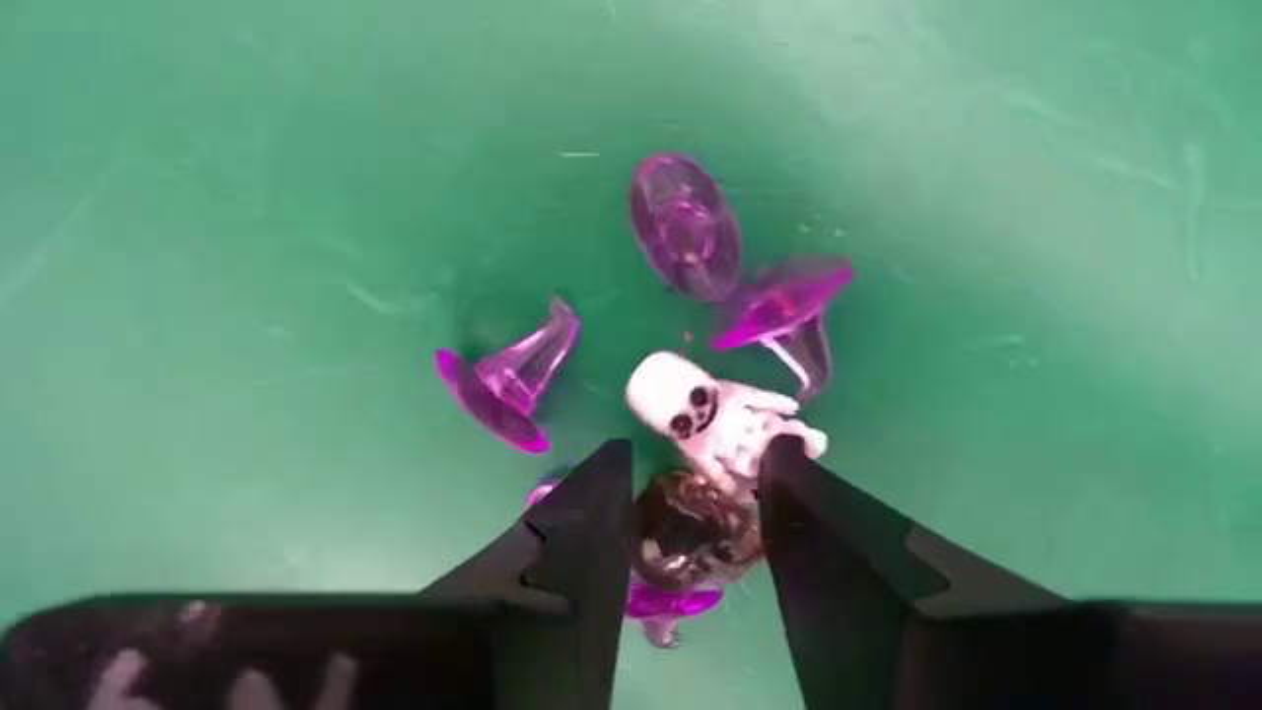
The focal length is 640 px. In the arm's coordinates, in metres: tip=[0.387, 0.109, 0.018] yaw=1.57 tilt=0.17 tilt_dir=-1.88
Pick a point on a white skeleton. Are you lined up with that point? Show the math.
White skeleton: pixel (704, 411)
Going straight down, the gripper lands at: (701, 466)
Gap right in the image: about 0.001 m
Gap up in the image: about 0.013 m
Image right, in the arm's axes = (cos(yaw), sin(yaw)) = (cos(1.57), sin(1.57)) = (0.001, 1.000)
Image up, in the arm's axes = (-sin(yaw), cos(yaw)) = (-1.000, 0.001)
Move = gap right * image right + gap up * image up = 0.001 * (0.001, 1.000) + 0.013 * (-1.000, 0.001) = (-0.013, 0.001) m
New position = tip + move = (0.387, 0.109) + (-0.013, 0.001) = (0.374, 0.110) m
Distance to move = sqrt((-0.013)^2 + 0.001^2) = 0.013 m
Lined up (within 0.02 m)? 0.013 < 0.02, so yes
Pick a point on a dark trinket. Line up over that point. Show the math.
Dark trinket: pixel (689, 531)
Going straight down, the gripper lands at: (701, 466)
Gap right in the image: about -0.001 m
Gap up in the image: about -0.005 m
Image right, in the arm's axes = (cos(yaw), sin(yaw)) = (cos(1.57), sin(1.57)) = (0.001, 1.000)
Image up, in the arm's axes = (-sin(yaw), cos(yaw)) = (-1.000, 0.001)
Move = gap right * image right + gap up * image up = -0.001 * (0.001, 1.000) + (-0.005) * (-1.000, 0.001) = (0.005, -0.001) m
New position = tip + move = (0.387, 0.109) + (0.005, -0.001) = (0.392, 0.108) m
Distance to move = sqrt(0.005^2 + (-0.001)^2) = 0.005 m
Lined up before moving (within 0.02 m)? 0.005 < 0.02, so yes
